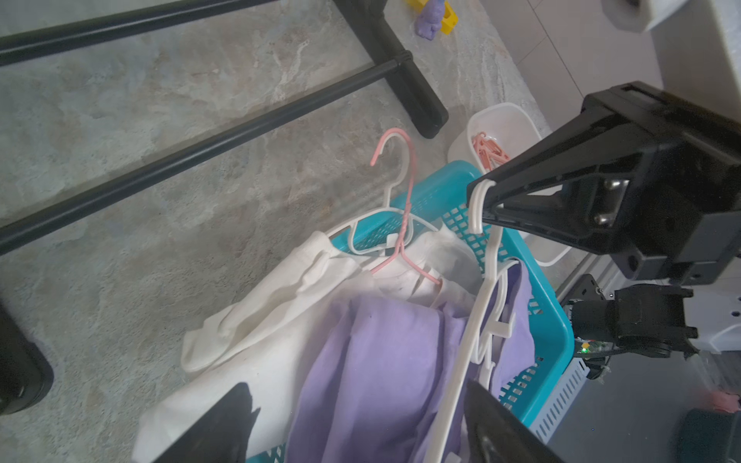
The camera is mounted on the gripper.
> How far is the teal basket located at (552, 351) laterally from where the fingertips are? Report lengths in mm.
right: 232
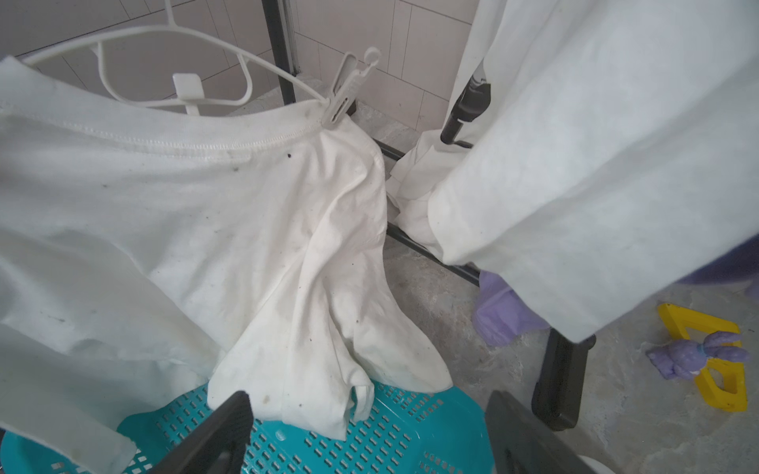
> How far is the white clothespin located at (349, 79) laterally from where the fingertips are? Report lengths in mm.
left: 19
